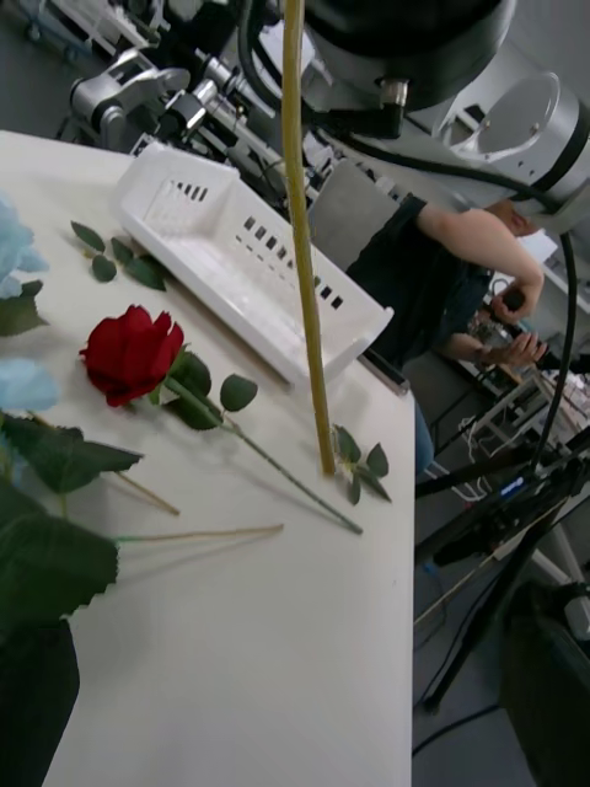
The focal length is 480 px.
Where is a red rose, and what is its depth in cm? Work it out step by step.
Pixel: (129, 357)
Opposite edges: (93, 381), (171, 322)
Size in pixels = √((171 - 93)² + (381 - 322)²) = 98 px
Real size ≈ 8.0 cm
Distance = focal length · real size / size in pixels = 480 · 8.0 / 98 = 39.2 cm
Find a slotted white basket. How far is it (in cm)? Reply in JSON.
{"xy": [203, 225], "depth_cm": 80.0}
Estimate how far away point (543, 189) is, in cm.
29.3
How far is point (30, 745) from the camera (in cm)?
8.3
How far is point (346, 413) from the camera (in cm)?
68.5
